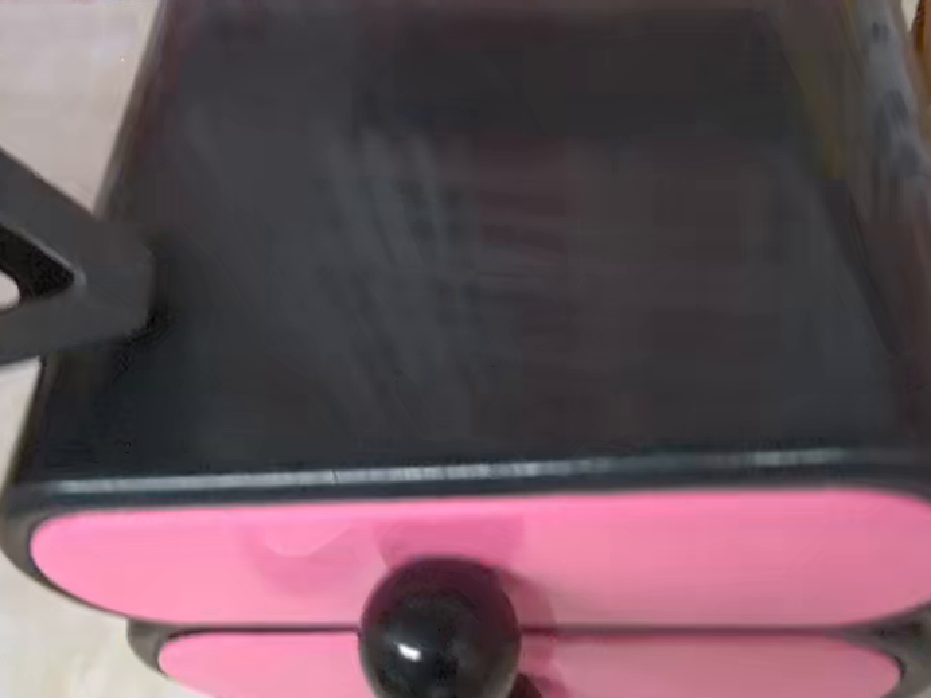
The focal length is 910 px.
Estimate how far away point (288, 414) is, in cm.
16.7
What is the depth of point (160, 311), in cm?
19.1
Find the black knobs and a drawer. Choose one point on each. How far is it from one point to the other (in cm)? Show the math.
Black knobs: pixel (441, 643), depth ≈ 15.8 cm
Drawer: pixel (739, 554), depth ≈ 15.4 cm
Offset in the image plane ≈ 5.2 cm
Depth offset = 15.8 - 15.4 = 0.4 cm
Straight-line distance = √(offset in the image plane² + depth offset²) = √(5.2² + 0.4²) = 5.2 cm
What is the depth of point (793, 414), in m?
0.142
